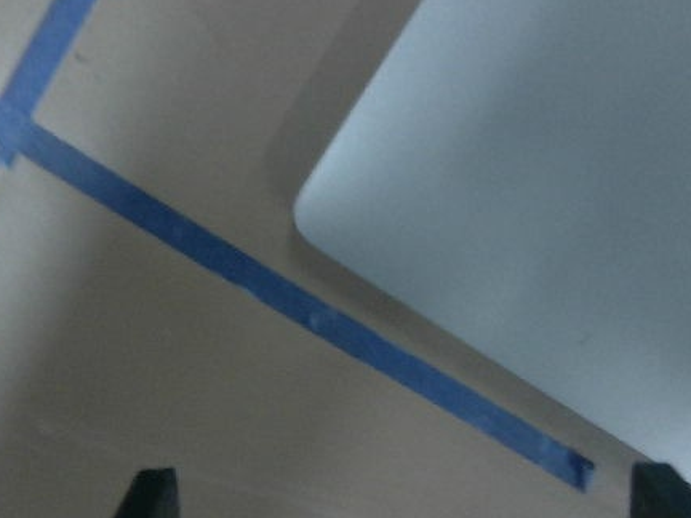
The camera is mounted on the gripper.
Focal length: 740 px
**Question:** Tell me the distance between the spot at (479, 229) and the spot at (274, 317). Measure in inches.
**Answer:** About 2.6 inches.

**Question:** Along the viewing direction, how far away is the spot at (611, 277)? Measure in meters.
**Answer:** Maybe 0.221 meters.

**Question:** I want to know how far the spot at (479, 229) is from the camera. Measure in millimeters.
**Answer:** That's 217 millimeters.

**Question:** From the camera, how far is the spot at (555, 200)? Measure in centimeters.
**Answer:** Roughly 21.6 centimeters.

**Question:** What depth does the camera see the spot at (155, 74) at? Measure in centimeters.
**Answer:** 21.1 centimeters, roughly.

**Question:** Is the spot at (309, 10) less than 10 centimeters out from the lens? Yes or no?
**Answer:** no

